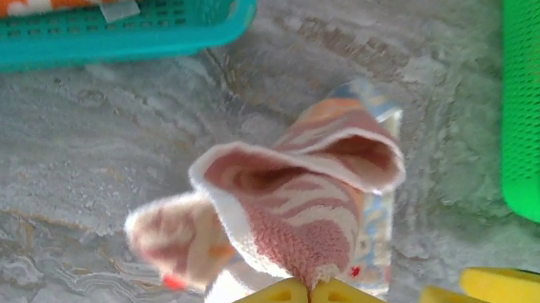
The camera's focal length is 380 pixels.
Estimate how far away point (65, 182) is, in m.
0.313
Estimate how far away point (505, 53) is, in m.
0.416
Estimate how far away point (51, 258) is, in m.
0.304
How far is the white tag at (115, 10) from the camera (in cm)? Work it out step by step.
Real span ≈ 3.0 cm
Edges: (103, 14), (136, 4)
Span in pixels = √((136 - 103)² + (14 - 4)²) = 34 px
Distance = focal length × real span / span in pixels = 380 × 3.0 / 34 = 33.5 cm
